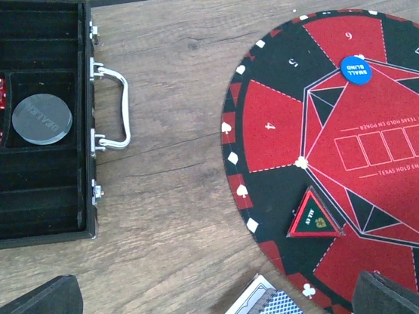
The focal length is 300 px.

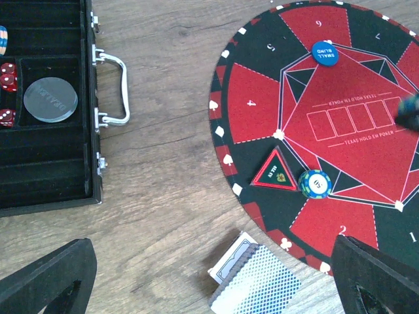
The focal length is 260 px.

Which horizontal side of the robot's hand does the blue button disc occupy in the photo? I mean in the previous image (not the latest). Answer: Right
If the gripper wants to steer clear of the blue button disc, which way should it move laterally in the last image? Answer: Left
